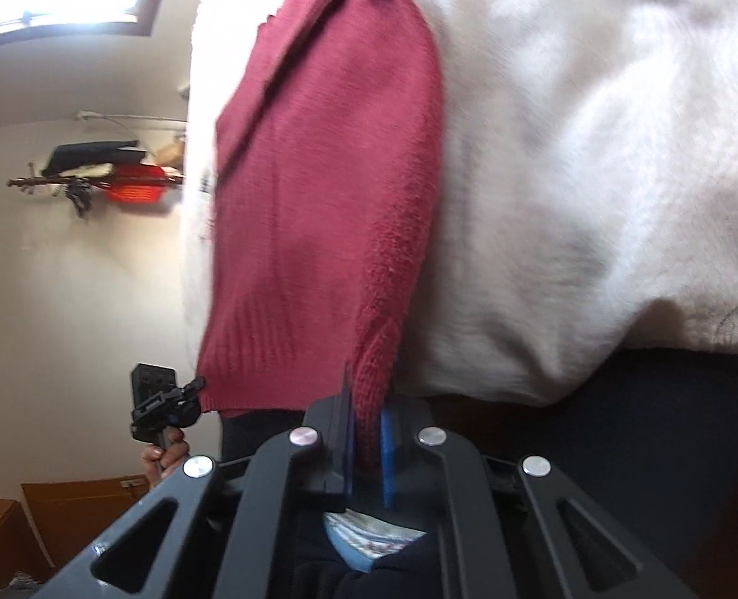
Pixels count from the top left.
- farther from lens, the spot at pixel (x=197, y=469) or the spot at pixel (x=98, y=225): spot at pixel (x=98, y=225)
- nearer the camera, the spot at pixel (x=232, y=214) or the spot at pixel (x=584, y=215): spot at pixel (x=584, y=215)
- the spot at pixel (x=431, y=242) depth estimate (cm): 18.9
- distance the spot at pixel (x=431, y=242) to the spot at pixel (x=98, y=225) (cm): 265.6
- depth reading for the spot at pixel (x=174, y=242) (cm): 225.5
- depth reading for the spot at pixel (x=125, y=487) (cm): 179.2
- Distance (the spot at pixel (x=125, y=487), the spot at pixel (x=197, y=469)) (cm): 289.7
